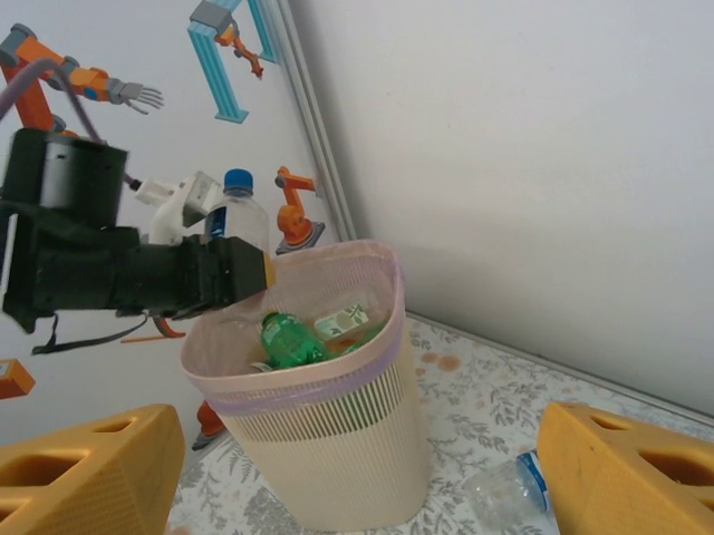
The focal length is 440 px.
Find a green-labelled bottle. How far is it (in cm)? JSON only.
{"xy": [291, 344], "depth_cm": 55.3}
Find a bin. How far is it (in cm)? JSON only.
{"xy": [333, 429], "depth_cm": 42.8}
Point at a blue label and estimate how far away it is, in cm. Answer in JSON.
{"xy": [216, 217], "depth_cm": 40.5}
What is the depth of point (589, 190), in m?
0.578
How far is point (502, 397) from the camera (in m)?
0.685
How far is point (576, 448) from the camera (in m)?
0.079
